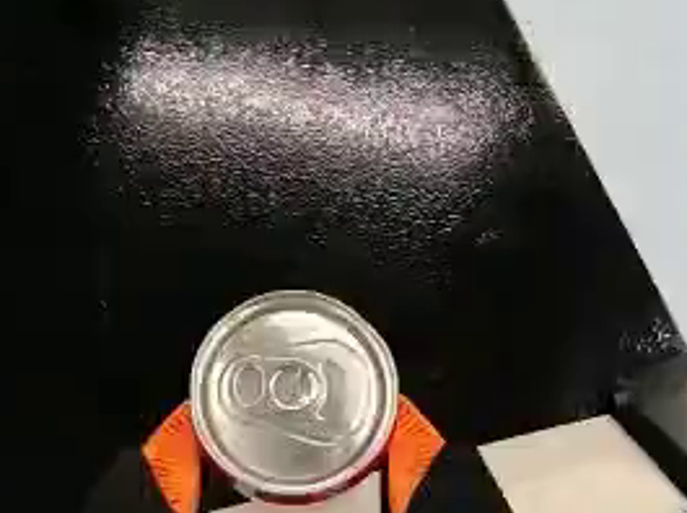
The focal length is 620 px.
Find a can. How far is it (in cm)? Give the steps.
Position in the image: (296, 397)
Opposite edges: (219, 322), (369, 472)
Size in pixels = √((369 − 219)² + (472 − 322)²) = 212 px
Real size ≈ 5.8 cm
Depth = focal length × real size ÷ size in pixels = 620 × 5.8 ÷ 212 = 17.0 cm
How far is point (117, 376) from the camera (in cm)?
29.0
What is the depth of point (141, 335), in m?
0.299
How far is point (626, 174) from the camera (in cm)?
139.3
